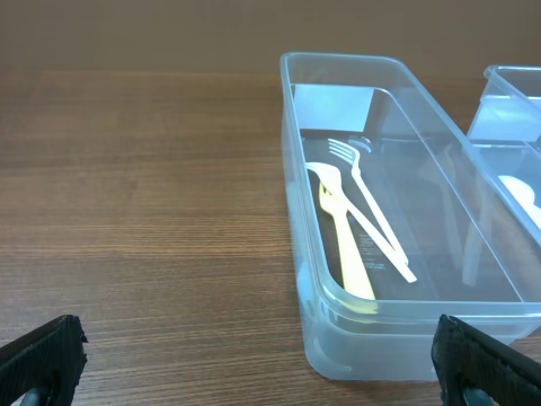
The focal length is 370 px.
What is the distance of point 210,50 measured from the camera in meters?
0.56

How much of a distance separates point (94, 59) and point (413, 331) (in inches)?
23.03

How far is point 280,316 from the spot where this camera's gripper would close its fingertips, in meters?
0.17

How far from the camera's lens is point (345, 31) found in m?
0.56

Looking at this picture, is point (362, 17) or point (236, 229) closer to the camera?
point (236, 229)

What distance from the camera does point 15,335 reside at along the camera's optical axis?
236 mm

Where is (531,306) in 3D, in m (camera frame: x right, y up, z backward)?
(0.121, -0.048, -0.171)

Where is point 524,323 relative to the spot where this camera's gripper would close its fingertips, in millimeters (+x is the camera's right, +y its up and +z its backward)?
(121, -21, -76)

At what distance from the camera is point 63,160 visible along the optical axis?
1.259 ft

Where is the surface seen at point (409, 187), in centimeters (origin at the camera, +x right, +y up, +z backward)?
(13.8, 1.5, -36.6)

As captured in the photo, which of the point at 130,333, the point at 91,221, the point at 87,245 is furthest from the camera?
the point at 91,221

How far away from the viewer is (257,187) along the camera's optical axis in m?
0.37

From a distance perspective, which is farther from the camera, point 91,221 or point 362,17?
point 362,17

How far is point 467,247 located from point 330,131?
0.734ft

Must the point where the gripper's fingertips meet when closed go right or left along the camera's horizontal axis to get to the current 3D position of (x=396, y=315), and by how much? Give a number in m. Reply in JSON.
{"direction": "right", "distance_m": 0.060}

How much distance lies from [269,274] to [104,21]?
1.514 feet

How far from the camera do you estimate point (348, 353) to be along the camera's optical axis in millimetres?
192

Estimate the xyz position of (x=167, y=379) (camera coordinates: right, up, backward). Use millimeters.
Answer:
(-64, -109, -223)

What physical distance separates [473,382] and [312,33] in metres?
0.56

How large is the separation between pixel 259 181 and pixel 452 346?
11.89 inches

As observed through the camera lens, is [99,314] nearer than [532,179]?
Yes

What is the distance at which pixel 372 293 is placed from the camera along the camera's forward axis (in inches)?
10.95

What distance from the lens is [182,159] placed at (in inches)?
15.71

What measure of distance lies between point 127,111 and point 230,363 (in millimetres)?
364

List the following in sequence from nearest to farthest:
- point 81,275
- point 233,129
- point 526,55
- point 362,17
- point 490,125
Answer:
1. point 81,275
2. point 490,125
3. point 233,129
4. point 362,17
5. point 526,55

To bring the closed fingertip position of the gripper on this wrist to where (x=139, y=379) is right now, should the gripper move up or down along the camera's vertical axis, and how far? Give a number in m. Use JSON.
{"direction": "down", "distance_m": 0.075}

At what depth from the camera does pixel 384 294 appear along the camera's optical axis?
28.5 cm
